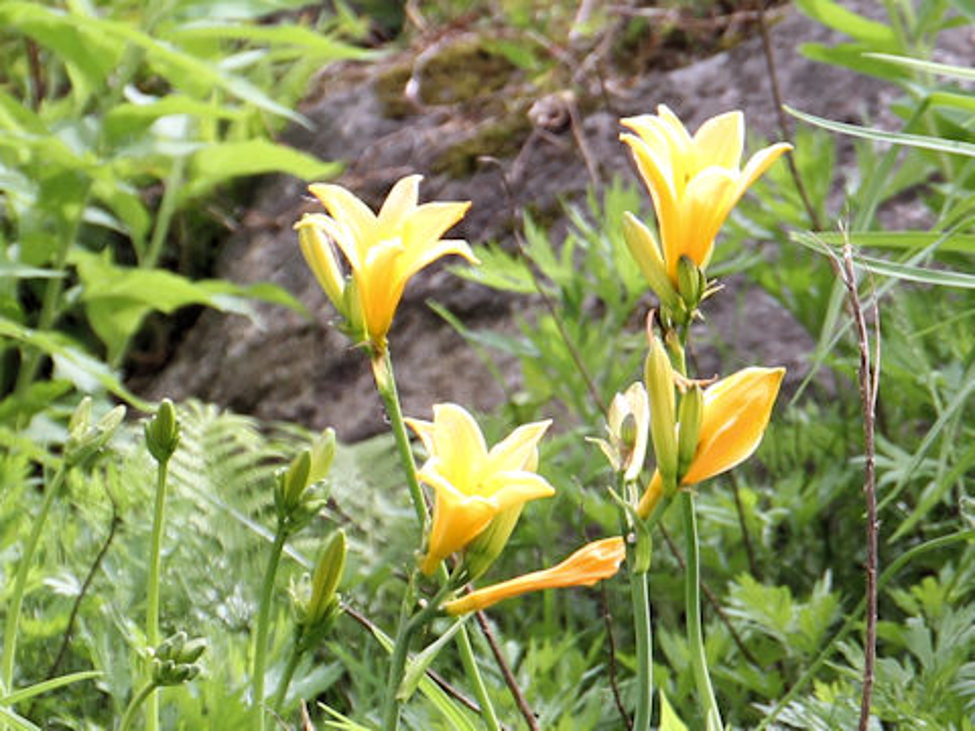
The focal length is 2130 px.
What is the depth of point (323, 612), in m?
1.06
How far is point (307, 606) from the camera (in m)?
1.07
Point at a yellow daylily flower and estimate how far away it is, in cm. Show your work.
Location: (553, 577)
Opposite edges: (443, 608), (624, 551)
Span in pixels = √((624 - 443)² + (608 - 551)²) = 190 px
Real span ≈ 8.9 cm
Depth = focal length × real span / span in pixels = 2130 × 8.9 / 190 = 99.8 cm
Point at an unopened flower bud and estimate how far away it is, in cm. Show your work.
Location: (663, 409)
Opposite edges: (655, 336), (669, 484)
Span in pixels = √((669 - 655)² + (484 - 336)²) = 149 px
Real span ≈ 7.1 cm
Depth = focal length × real span / span in pixels = 2130 × 7.1 / 149 = 101.5 cm
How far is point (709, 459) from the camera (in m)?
1.02
